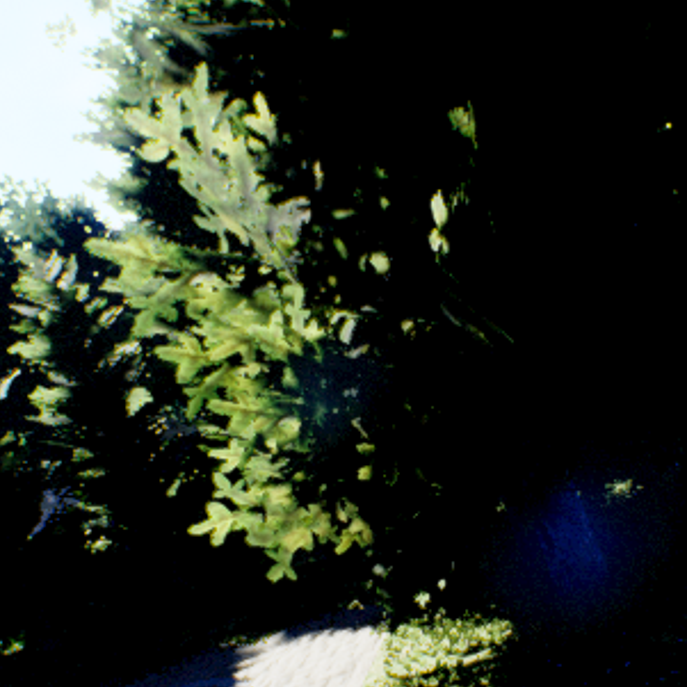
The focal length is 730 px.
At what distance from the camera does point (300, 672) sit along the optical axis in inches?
530

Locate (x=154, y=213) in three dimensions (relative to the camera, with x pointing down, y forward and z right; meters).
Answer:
(-3.54, 23.54, -5.42)

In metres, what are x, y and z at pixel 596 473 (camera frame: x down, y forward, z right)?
(1.94, 10.08, 3.71)

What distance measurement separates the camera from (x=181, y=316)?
23.0 m

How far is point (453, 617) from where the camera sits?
43.2 feet

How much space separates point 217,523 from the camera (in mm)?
10977

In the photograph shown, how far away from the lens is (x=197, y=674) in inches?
629

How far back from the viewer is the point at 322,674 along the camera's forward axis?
12843mm

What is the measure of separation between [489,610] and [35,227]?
40.1m

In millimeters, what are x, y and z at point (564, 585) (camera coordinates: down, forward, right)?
(4274, 11878, 3884)

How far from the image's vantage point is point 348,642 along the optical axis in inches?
555

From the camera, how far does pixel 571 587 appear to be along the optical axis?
38.7 ft

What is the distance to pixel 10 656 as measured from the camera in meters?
28.0
